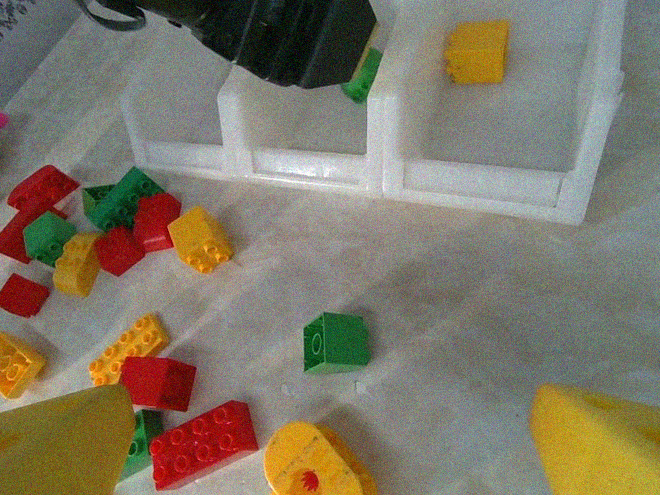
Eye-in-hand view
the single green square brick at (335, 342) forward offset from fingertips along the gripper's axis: 12.7 cm
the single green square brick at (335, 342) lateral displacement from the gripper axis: 0.3 cm right
